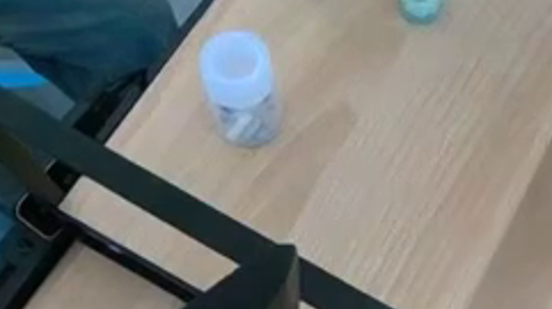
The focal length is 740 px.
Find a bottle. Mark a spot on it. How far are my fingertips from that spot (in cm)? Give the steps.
Where the fingertips would meet: at (455, 278), depth ~ 10.9 cm
Bottle: at (234, 51), depth ~ 32.7 cm
Ahead = object depth - fingertip depth = 32.7 - 10.9 = 21.8 cm
Right of the fingertips ~ -7.6 cm
Down from the fingertips ~ -6.3 cm
Total distance = sqrt(ahead**2 + right**2 + down**2) = sqrt(21.8**2 + (-7.6)**2 + (-6.3)**2) = 23.9 cm
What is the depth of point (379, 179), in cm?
37.1
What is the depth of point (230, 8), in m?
0.41
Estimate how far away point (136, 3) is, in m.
0.85
